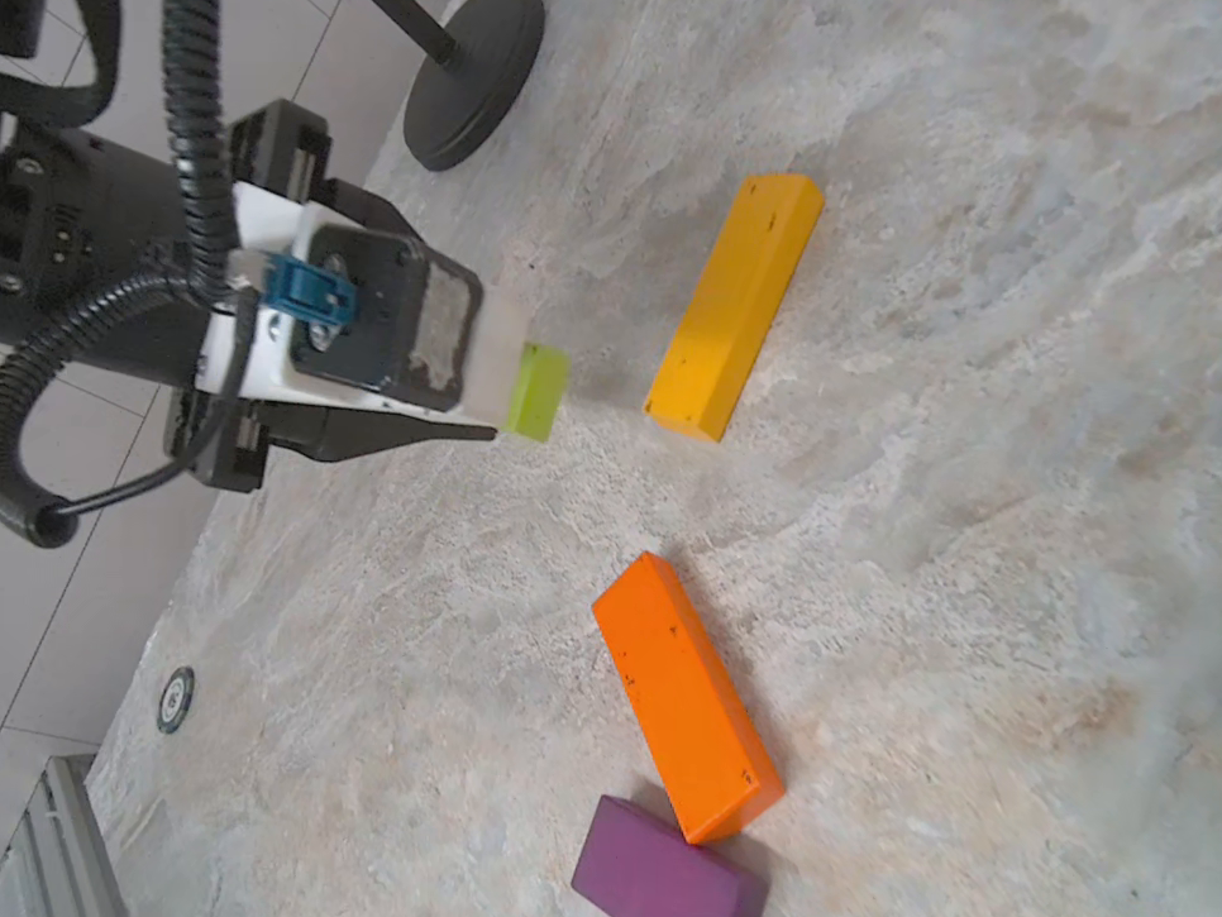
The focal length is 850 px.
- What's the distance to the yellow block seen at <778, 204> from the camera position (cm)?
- It's about 30.7cm away.
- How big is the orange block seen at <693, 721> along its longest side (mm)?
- I'd put the orange block seen at <693, 721> at 90mm.
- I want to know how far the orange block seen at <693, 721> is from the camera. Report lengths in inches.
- Estimated at 10.2in.
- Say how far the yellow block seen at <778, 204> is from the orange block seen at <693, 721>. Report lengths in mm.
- Around 174mm, point to point.
